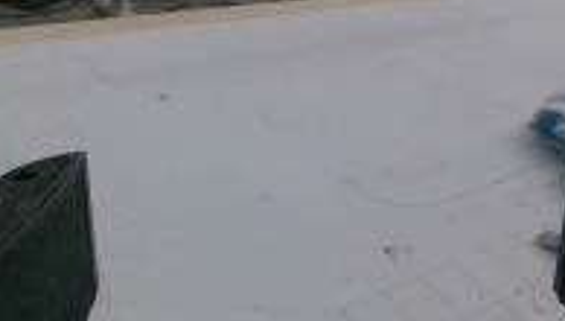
<question>Give me the depth of pixel (228, 299). Use inches. A rough figure will do. Digits only.</question>
<answer>9</answer>
<question>I need the actual distance from pixel (144, 304) to pixel (182, 135), not the on-screen one. Use inches. A rough figure will do. Digits only.</question>
<answer>5</answer>
<question>When you look at this picture and think about how far things are from the camera, which would you say is nearer, pixel (7, 240) or pixel (301, 182)?</question>
<answer>pixel (7, 240)</answer>
<question>Pixel (231, 161) — depth in inches? A rough figure will do. Digits only.</question>
<answer>12</answer>
<question>How far does pixel (39, 121) lie from the point of view of this shot in inches? A rough figure will do. Digits only.</question>
<answer>12</answer>
<question>How far is pixel (144, 304) from me, looking through this camera in inches? A rough figure will do. Digits only.</question>
<answer>8</answer>
<question>Tell me how far it is between pixel (7, 240) and pixel (39, 121). Use inches. A rough figure will do. Digits only.</question>
<answer>10</answer>
<question>Please compute the straight-line distance between pixel (228, 299) and pixel (301, 182). Use inches. A rough figure will do. Digits only.</question>
<answer>3</answer>
